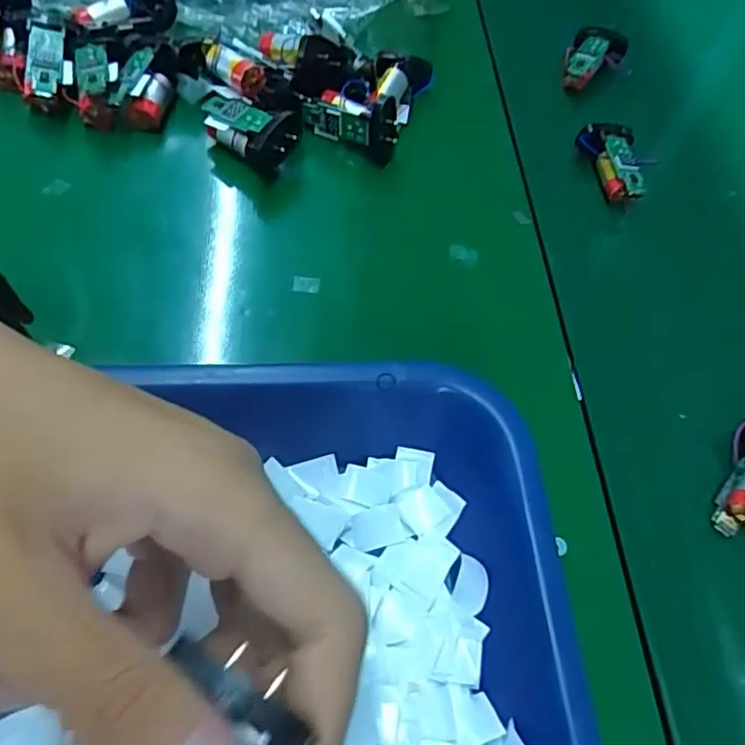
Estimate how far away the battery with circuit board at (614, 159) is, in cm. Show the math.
Edge pixels: (593, 123), (636, 199)
True size ≈ 4.8 cm
Size in the image = √((636 - 593)² + (199 - 123)²) = 87 px
Focal length ≈ 620 px
Distance from the camera = focal length · true size / size in the image = 620 · 4.8 / 87 = 34.2 cm
